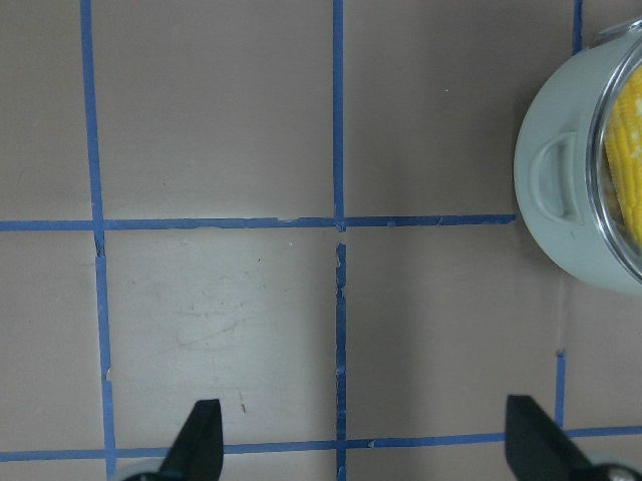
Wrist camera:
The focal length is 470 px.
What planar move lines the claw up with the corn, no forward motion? Right by 9.6 inches, up by 4.6 inches
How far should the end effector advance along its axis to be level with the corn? 10.1 inches
